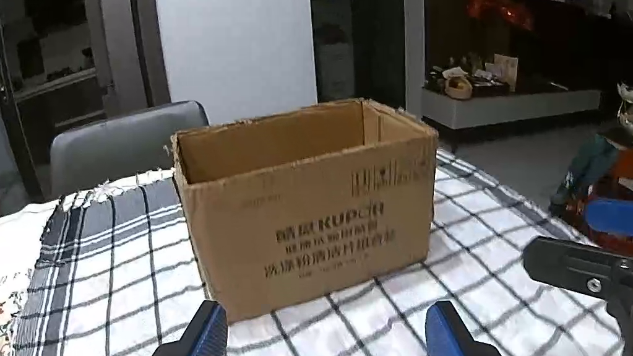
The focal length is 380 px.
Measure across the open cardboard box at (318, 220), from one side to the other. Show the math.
True span ~ 20.7 cm
Edge pixels: (296, 109), (332, 292)
Span in pixels = sqrt((332 - 296)**2 + (292 - 109)**2) = 187 px
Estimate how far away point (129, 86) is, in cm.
136.3
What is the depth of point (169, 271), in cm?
42.5
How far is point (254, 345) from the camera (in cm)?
32.6
